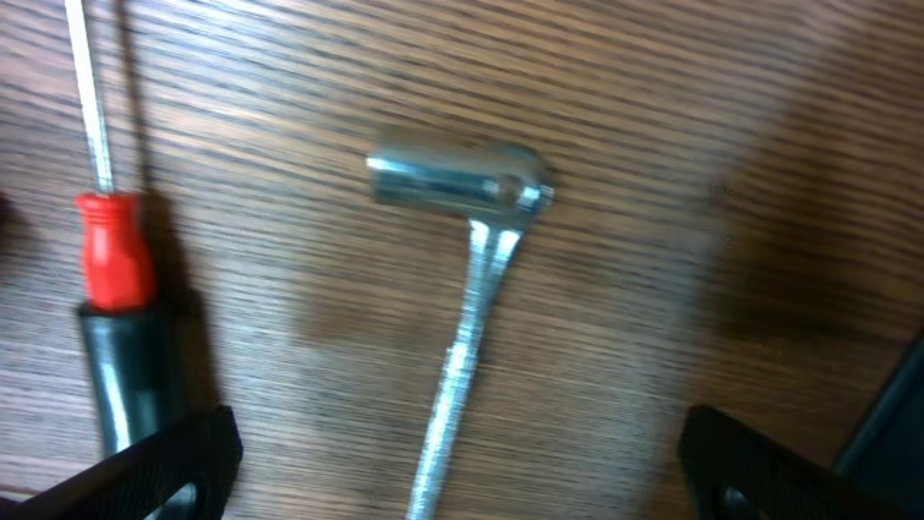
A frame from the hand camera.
Taken left-right from the claw, the screwdriver at pixel [126, 325] is located 7 cm to the left.
Counting only the direction the gripper points, the screwdriver at pixel [126, 325] is ahead of the jaw tips by 1 cm.
